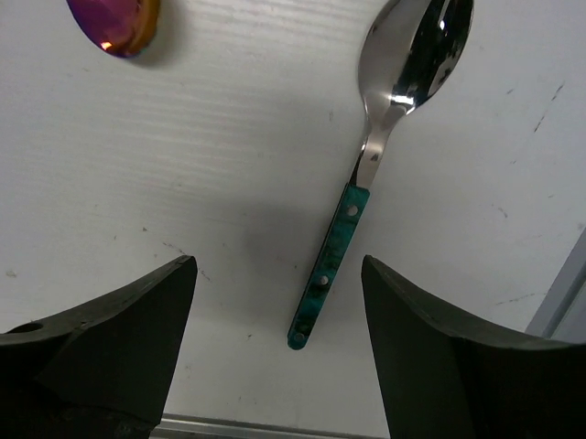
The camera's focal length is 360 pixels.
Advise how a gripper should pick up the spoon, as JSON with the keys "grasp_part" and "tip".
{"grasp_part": "handle", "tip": "Close the fingers across the narrow width of the handle and lift slowly, since the bowl end may tilt."}
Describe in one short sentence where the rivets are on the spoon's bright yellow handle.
The handle is actually dark teal green, not yellow, and its rivets are spaced along its length.
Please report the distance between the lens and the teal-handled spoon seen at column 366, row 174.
about 7.3 inches
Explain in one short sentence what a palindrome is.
A palindrome is a word or phrase that reads the same forwards and backwards, such as "level".
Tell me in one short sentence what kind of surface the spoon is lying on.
The spoon is lying on a pale, scuffed flat surface.
